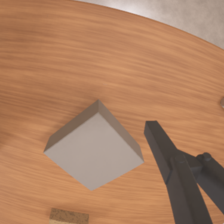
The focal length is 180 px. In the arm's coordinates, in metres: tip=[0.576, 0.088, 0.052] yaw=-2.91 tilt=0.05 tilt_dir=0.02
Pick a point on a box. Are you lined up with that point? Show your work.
Box: at (94, 147)
Spot straight below the gripper: (78, 84)
Offset right in the image ≈ 0.020 m
Offset up in the image ≈ -0.056 m
Image right, in the arm's axes = (cos(yaw), sin(yaw)) = (cos(-2.91), sin(-2.91)) = (-0.973, -0.230)
Image up, in the arm's axes = (-sin(yaw), cos(yaw)) = (0.230, -0.973)
Move = offset right · image right + offset up · image up = 0.020 · (-0.973, -0.230) + (-0.056) · (0.230, -0.973) = (-0.032, 0.050) m
Target = tip + move = (0.576, 0.088) + (-0.032, 0.050) = (0.544, 0.138) m
Distance to move = √((-0.032)² + 0.050²) = 0.059 m
Lined up (within 0.02 m)? 0.059 ≥ 0.02, so no
